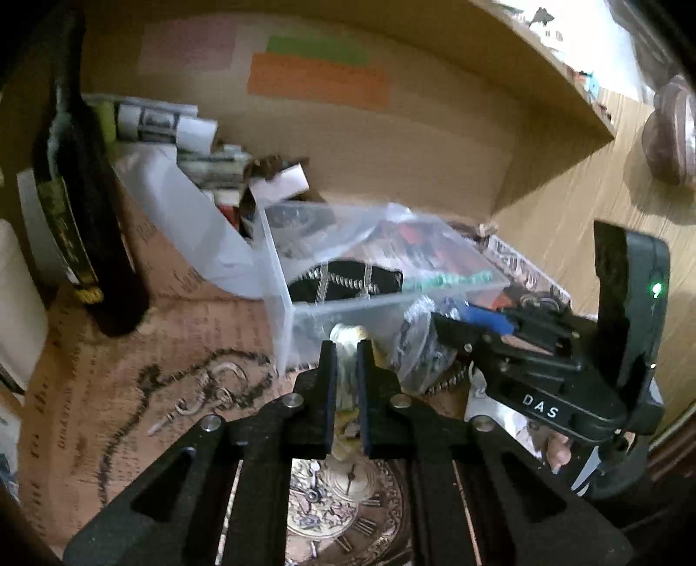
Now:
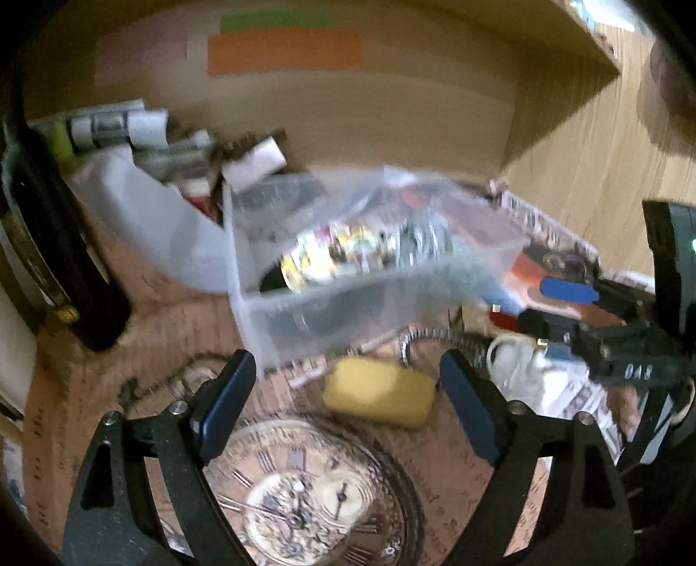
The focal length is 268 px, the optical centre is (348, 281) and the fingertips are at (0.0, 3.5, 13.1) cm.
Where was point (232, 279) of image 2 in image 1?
[275, 285]
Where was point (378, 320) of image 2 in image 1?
[377, 337]
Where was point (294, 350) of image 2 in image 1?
[310, 355]
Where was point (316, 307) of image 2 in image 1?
[332, 319]
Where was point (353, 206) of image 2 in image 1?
[358, 235]
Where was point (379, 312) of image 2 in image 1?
[380, 331]
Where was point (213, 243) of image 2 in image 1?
[237, 251]
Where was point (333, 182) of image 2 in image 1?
[344, 212]
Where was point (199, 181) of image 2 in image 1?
[231, 192]
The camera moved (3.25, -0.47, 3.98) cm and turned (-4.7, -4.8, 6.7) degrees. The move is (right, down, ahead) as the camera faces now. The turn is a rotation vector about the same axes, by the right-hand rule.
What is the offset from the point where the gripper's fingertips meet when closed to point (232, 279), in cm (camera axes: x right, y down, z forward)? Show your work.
Match in image 1: (275, 285)
Lens distortion: too large to triangulate
Depth ≈ 13.2 cm
Right of the camera ≈ -6.1 cm
Down from the camera ≈ -0.1 cm
From the fingertips = (right, down, depth) - fingertips = (-6.1, -0.1, 13.2) - (0.0, 3.5, 13.1) = (-6.1, -3.6, 0.1) cm
Between the fingers? no
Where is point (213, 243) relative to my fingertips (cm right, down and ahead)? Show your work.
Match in image 1: (237, 251)
Lens distortion: too large to triangulate
Depth ≈ 25.7 cm
Right of the camera ≈ -14.3 cm
Down from the camera ≈ -4.1 cm
From the fingertips = (right, down, depth) - fingertips = (-14.3, -4.1, 25.7) - (0.0, 3.5, 13.1) = (-14.3, -7.6, 12.6) cm
Between the fingers? no
